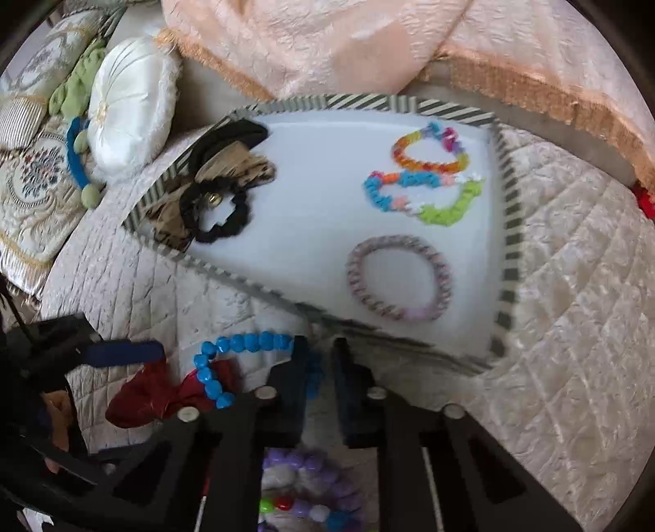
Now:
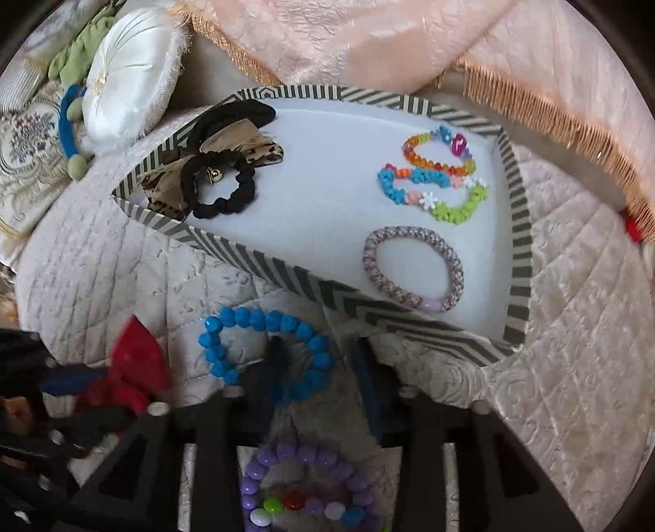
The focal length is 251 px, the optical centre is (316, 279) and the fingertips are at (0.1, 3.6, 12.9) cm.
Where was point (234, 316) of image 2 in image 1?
[229, 342]
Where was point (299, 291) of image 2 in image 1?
[286, 310]
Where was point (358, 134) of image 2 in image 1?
[348, 142]
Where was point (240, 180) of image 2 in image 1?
[236, 203]
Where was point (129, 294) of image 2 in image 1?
[144, 318]
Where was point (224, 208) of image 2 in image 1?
[221, 233]
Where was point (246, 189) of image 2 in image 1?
[239, 212]
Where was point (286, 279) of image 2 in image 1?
[272, 299]
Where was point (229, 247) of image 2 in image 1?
[220, 274]
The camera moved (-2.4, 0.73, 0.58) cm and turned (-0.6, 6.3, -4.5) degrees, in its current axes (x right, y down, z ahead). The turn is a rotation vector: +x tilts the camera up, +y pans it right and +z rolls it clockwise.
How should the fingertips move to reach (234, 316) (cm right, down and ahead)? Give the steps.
In image 1: (229, 342)
Lens distortion: small
With the camera's turn undone = (229, 342) rotated by (0.6, -6.3, 4.5) degrees = (192, 334)
Parallax in x = 192 - 234 = -42 px
Pixels from centre = 192 - 316 = -124 px
Depth = (focal length * move right - pixels from centre * move ahead) / parallax = (251 * (-2.4) - (-124) * 0.58) / (-42) = (-602.4 - (-71.92)) / (-42) = -530.48 / (-42) = 12.6 cm
Right of the camera ≈ -4.3 cm
Down from the camera ≈ 1.9 cm
From the fingertips = (right, down, depth) - fingertips = (-4.3, 1.9, 12.6) - (0.1, 3.6, 12.9) = (-4.4, -1.7, -0.3) cm
Is that point where the fingertips would close? maybe
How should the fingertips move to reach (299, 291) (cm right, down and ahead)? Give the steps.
In image 1: (286, 310)
Lens distortion: small
With the camera's turn undone = (286, 310) rotated by (0.6, -6.3, 4.5) degrees = (255, 304)
Parallax in x = 255 - 299 = -44 px
Pixels from centre = 255 - 316 = -61 px
Depth = (focal length * move right - pixels from centre * move ahead) / parallax = (251 * (-2.4) - (-61) * 0.58) / (-44) = (-602.4 - (-35.38)) / (-44) = -567.02 / (-44) = 12.9 cm
Right of the camera = (x - centre x) * depth / focal length = (299 - 316) * 12.9 / 251 = -0.9 cm
Down from the camera = (y - centre y) * depth / focal length = (291 - 279) * 12.9 / 251 = 0.6 cm
From the fingertips = (right, down, depth) - fingertips = (-0.9, 0.6, 12.9) - (0.1, 3.6, 12.9) = (-1.0, -3.0, 0.0) cm
Is that point where the fingertips would close? no
